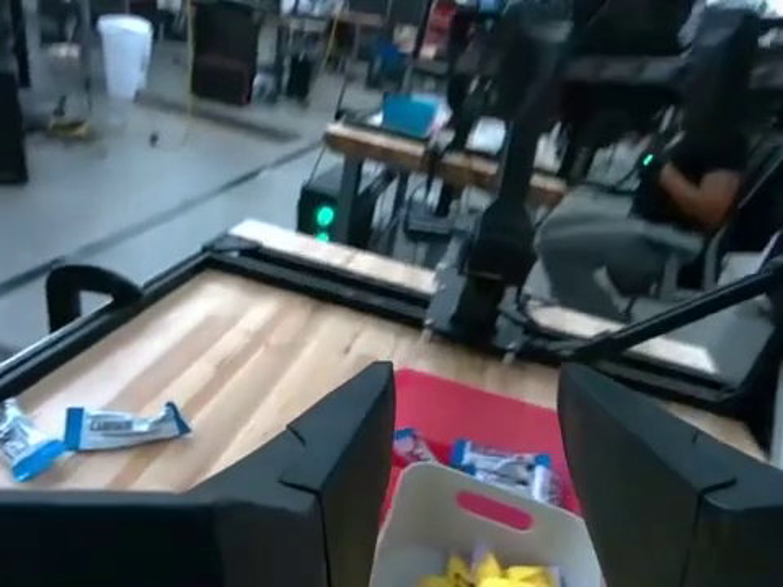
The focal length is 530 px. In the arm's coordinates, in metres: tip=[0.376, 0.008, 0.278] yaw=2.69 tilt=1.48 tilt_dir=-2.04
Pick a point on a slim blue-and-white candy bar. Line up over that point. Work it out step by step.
Slim blue-and-white candy bar: pixel (98, 431)
Spot straight below the gripper: below the image
Error right in the image ≈ -0.229 m
Error up in the image ≈ 0.240 m
Image right, in the arm's axes = (cos(yaw), sin(yaw)) = (cos(2.69), sin(2.69)) = (-0.900, 0.436)
Image up, in the arm's axes = (-sin(yaw), cos(yaw)) = (-0.436, -0.900)
Move = error right × image right + error up × image up = -0.229 × (-0.900, 0.436) + 0.240 × (-0.436, -0.900) = (0.101, -0.316) m
New position = tip + move = (0.376, 0.008) + (0.101, -0.316) = (0.477, -0.308) m
Distance to move = √(0.101² + (-0.316)²) = 0.332 m
Already lined up (within 0.02 m)? 0.332 ≥ 0.02, so no
